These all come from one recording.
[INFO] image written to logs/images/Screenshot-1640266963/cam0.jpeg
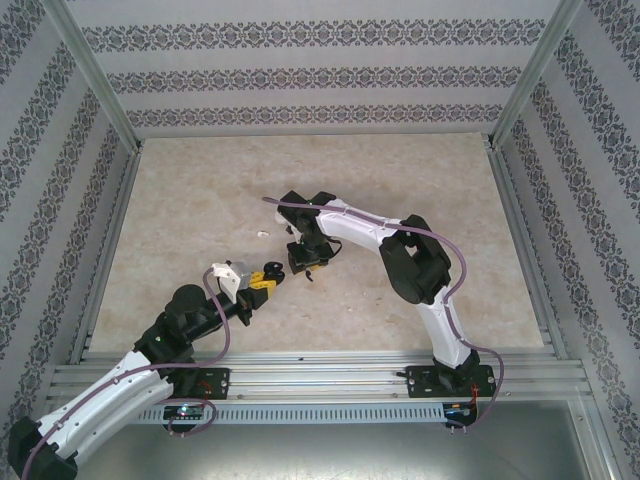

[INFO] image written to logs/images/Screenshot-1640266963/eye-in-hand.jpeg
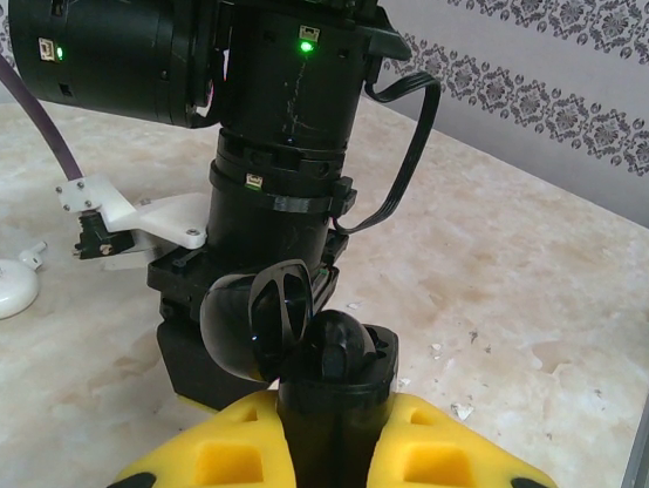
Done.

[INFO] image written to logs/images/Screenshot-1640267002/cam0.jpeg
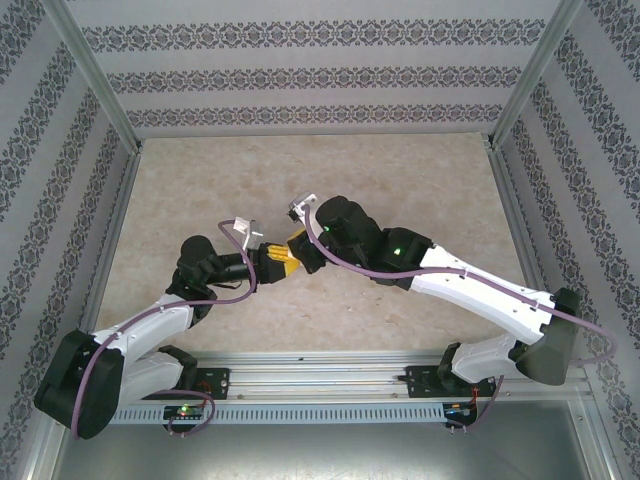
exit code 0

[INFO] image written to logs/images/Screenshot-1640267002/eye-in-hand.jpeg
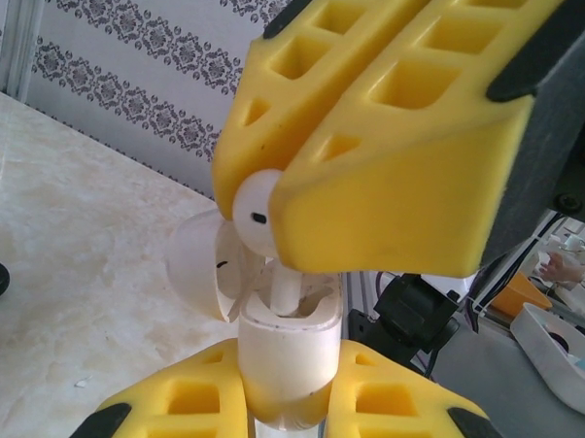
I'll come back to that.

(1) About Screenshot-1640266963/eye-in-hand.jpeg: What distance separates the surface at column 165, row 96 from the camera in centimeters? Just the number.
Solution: 17.1
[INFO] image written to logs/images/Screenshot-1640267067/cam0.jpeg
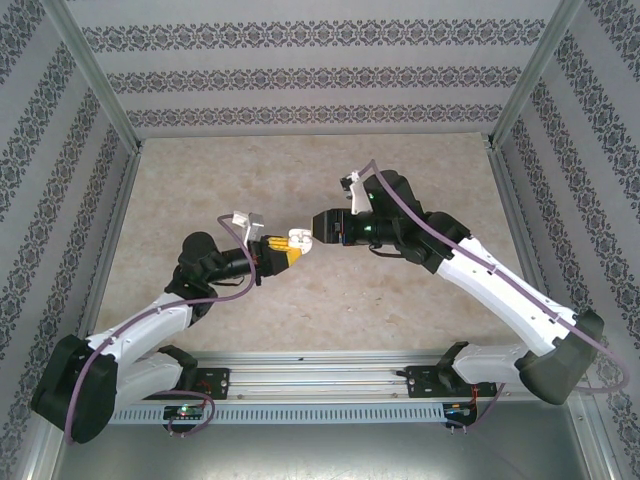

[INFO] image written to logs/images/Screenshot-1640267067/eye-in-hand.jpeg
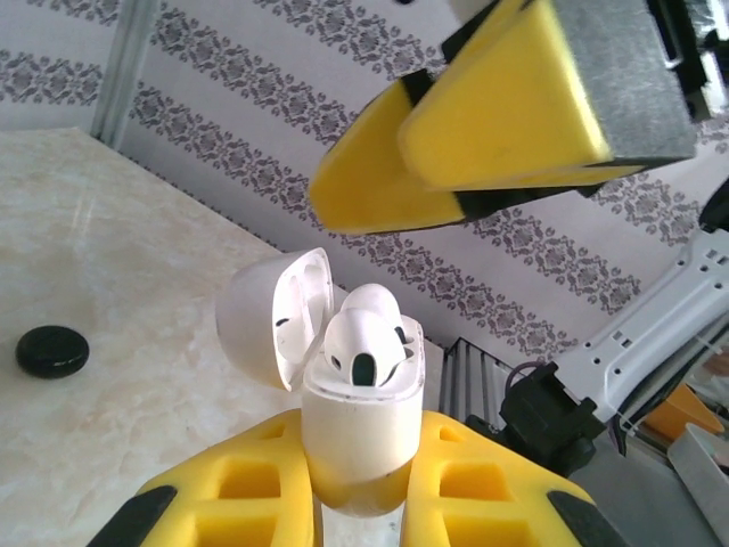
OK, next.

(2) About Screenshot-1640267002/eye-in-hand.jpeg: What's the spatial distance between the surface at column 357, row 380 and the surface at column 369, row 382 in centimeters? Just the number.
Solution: 0.2
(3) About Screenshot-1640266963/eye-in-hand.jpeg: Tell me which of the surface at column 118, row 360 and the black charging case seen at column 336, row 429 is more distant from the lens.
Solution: surface at column 118, row 360
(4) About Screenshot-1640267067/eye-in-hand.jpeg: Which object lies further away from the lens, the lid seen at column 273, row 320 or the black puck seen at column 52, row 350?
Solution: black puck
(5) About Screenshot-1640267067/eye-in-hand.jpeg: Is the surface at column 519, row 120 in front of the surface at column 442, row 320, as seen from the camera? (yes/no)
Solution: Yes.
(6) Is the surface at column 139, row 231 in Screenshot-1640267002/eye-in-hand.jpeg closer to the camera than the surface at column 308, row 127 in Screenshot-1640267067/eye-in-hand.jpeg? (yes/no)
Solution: Yes.
